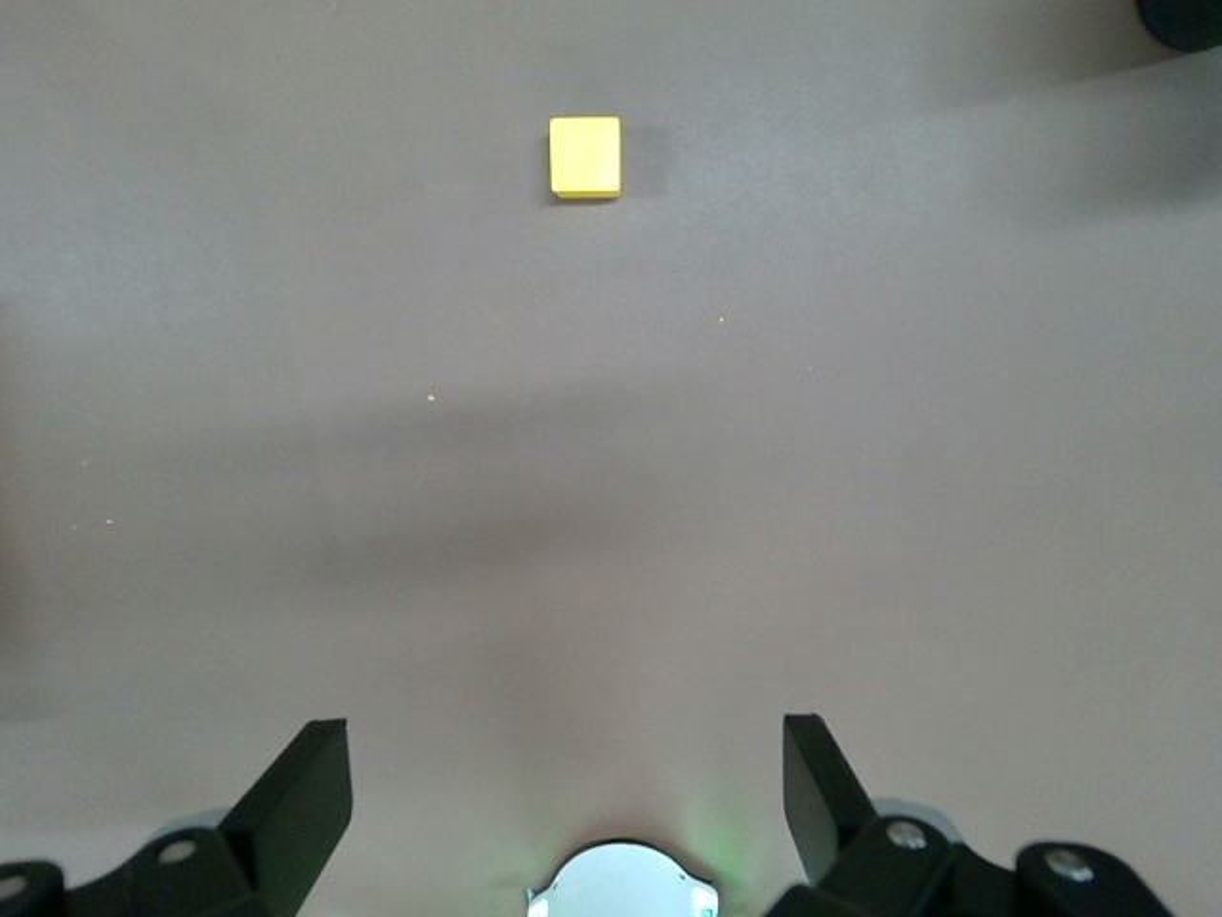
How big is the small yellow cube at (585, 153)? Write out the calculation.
Real size: about 5.4 cm
Endpoints: (585, 117), (585, 197)
Apparent size = 197 - 117 = 80 px
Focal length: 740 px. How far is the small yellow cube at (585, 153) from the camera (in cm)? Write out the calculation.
Distance = focal length * real size / apparent size = 740 * 5.4 / 80 = 50.0 cm
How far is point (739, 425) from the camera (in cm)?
61.5
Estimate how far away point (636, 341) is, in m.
0.601
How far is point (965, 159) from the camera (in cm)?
56.0
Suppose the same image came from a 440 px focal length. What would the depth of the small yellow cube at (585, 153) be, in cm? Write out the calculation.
Distance = focal length * real size / apparent size = 440 * 5.4 / 80 = 29.7 cm
